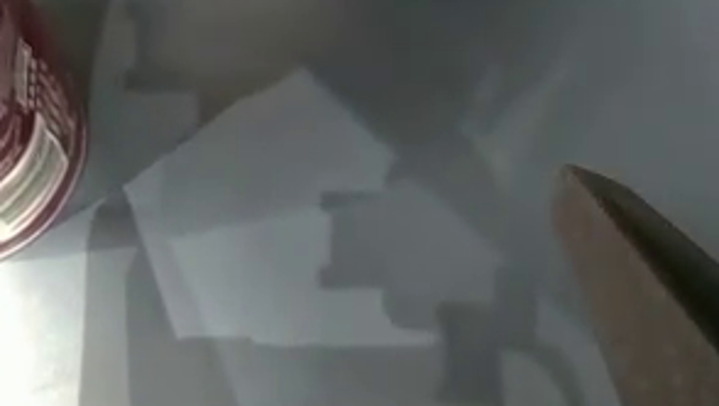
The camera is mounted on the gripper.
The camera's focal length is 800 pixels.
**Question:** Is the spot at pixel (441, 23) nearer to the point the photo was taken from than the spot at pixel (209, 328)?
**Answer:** no

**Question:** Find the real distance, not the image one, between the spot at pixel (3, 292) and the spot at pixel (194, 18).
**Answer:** Straight line: 8.9 cm.

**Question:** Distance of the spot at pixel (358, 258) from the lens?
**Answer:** I'd estimate 20.5 cm.

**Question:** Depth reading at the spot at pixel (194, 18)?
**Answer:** Estimated at 21.3 cm.

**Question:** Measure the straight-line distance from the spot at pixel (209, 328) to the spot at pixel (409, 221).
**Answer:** Just about 5.8 cm.

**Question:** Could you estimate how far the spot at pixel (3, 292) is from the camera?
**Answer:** Looks like 18.7 cm.

